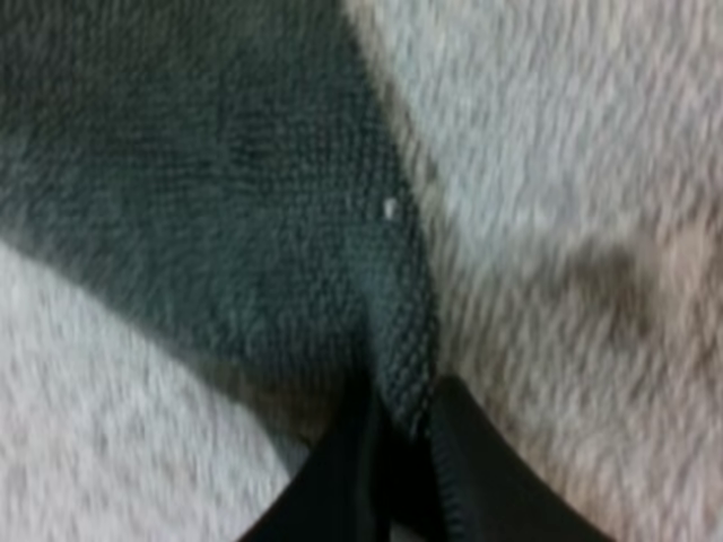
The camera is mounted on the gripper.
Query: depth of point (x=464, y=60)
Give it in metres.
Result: 0.103 metres
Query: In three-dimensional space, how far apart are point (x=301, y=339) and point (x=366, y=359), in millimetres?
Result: 13 millimetres
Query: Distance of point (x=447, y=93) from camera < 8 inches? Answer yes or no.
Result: yes
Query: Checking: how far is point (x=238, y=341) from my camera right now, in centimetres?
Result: 12.7 centimetres
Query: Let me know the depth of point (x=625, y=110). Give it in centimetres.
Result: 9.6 centimetres
